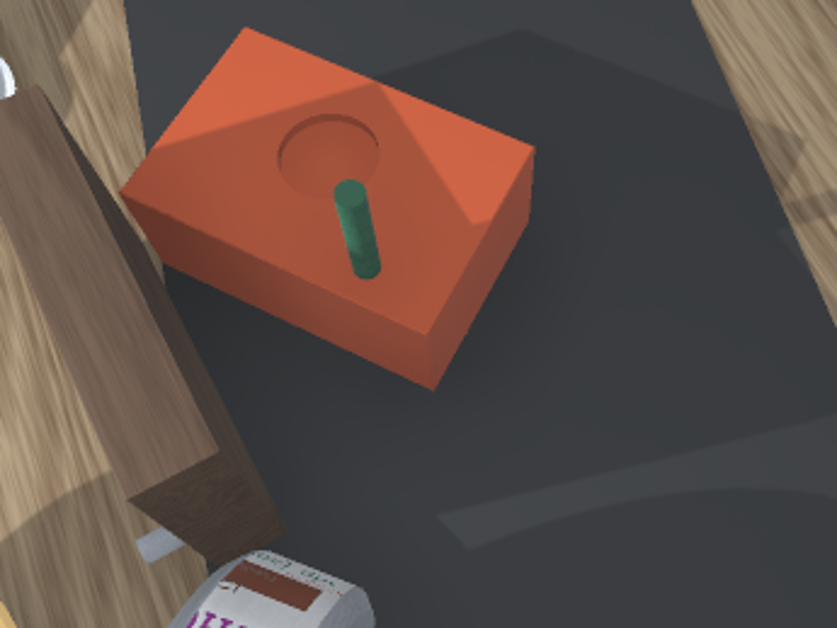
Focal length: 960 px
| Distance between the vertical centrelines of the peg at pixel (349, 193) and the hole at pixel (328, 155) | 4.1 centimetres |
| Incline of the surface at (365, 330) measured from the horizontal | 90 deg |
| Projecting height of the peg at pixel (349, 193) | 4.0 centimetres |
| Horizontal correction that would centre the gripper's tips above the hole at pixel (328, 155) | 17.5 centimetres |
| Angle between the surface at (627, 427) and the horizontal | 0 deg |
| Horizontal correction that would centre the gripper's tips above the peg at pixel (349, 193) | 13.4 centimetres |
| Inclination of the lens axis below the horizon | 64 deg |
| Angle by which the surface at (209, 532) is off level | 90 deg |
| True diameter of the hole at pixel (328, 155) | 3.2 centimetres |
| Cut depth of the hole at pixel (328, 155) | 0.4 centimetres |
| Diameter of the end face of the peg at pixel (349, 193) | 0.8 centimetres |
